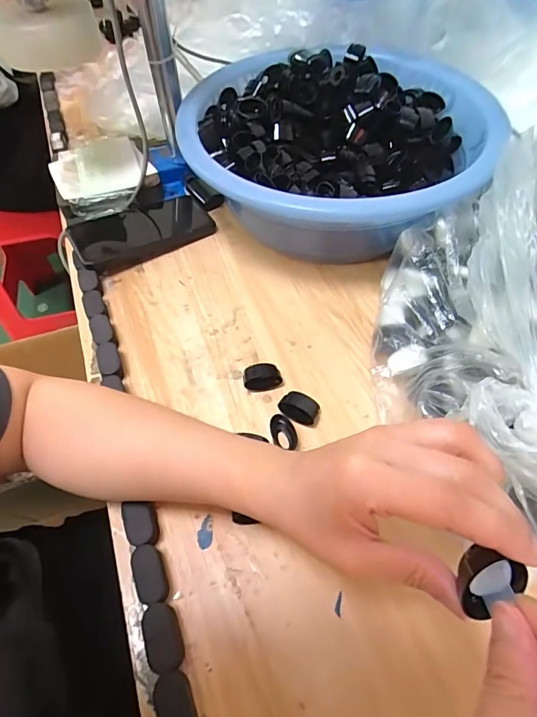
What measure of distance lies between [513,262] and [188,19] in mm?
1409

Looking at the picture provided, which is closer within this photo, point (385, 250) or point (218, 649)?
point (218, 649)

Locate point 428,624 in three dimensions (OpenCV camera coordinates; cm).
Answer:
(10.2, 17.0, 25.4)

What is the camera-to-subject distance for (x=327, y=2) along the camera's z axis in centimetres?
55.3

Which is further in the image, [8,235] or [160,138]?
[8,235]

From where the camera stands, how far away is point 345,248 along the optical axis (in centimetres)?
42.7

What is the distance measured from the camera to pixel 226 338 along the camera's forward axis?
403 millimetres

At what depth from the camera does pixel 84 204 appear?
1.563 ft

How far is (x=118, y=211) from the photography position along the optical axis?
0.49m

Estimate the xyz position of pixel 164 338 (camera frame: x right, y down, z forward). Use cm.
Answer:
(-10.6, -2.0, 40.4)

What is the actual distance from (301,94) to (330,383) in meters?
0.40

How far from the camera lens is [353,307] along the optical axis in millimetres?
413

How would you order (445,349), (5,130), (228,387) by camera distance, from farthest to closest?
(5,130), (228,387), (445,349)

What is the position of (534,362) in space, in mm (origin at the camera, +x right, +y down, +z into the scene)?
(159, 3, 237)

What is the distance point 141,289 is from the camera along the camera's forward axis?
1.460 ft

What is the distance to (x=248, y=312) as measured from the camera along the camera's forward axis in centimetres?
42.4

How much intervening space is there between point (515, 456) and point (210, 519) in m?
0.21

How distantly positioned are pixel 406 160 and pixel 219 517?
0.45 metres

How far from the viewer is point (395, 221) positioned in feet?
1.28

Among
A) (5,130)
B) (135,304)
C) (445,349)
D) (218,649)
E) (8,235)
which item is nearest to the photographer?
(218,649)

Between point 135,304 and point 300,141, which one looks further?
point 300,141

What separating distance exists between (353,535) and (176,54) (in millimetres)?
553

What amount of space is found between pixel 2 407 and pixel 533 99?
0.68 m
